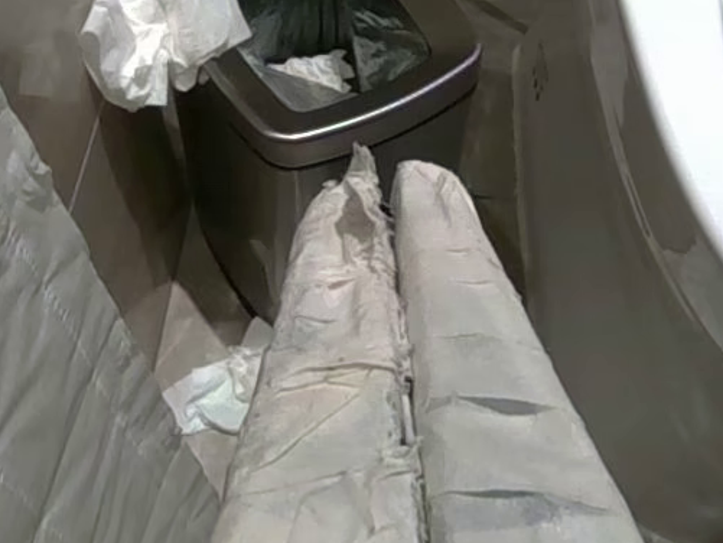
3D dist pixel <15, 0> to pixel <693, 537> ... 59.5 cm.
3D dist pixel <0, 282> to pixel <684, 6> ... 38.2 cm.
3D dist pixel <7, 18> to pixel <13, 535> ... 27.9 cm.
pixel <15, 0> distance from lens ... 45.5 cm.
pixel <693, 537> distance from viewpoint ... 71.1 cm.
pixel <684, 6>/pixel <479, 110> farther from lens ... Pixel <479, 110>.
